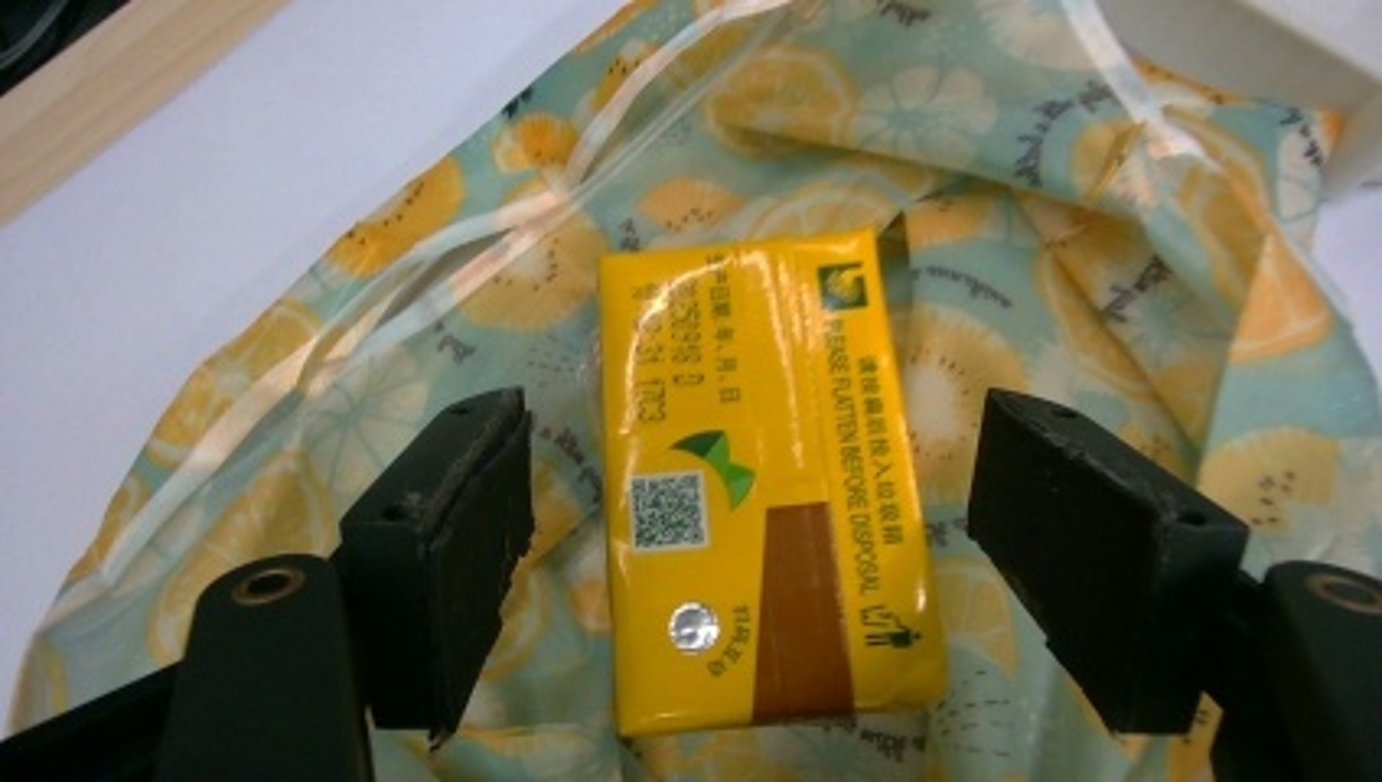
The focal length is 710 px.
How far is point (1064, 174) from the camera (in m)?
0.16
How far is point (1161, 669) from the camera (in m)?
0.07
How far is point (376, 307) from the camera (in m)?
0.19
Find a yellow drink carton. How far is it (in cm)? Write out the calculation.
Pixel: (757, 490)
Opposite edges: (734, 242), (784, 722)
Apparent span = sqrt((784 - 734)**2 + (722 - 242)**2) = 483 px
Physical span ~ 6.3 cm
Depth = focal length * physical span / apparent span = 710 * 6.3 / 483 = 9.3 cm
